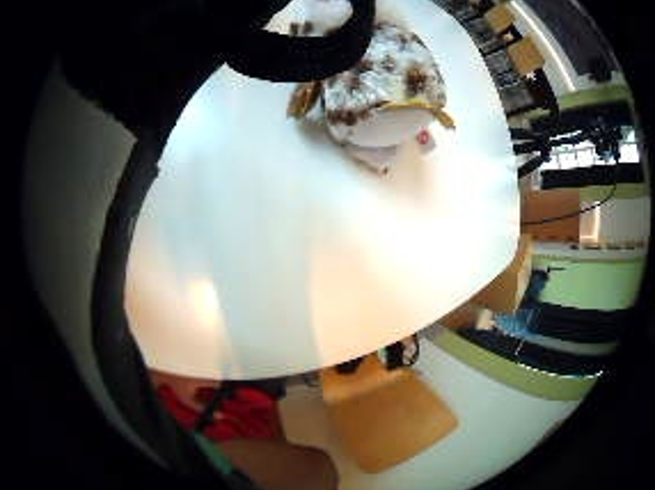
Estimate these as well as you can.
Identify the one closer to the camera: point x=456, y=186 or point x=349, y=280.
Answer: That's point x=349, y=280.
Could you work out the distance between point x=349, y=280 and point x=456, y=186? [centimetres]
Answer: Just about 17.3 cm.
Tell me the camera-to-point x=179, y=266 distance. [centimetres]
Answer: I'd say 10.8 cm.
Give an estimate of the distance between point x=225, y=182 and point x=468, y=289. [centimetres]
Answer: About 30.8 cm, straight-line.
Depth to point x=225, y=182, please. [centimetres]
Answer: 10.8 cm.
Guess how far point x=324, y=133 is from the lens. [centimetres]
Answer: About 12.3 cm.
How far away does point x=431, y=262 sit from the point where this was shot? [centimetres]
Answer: I'd say 17.2 cm.
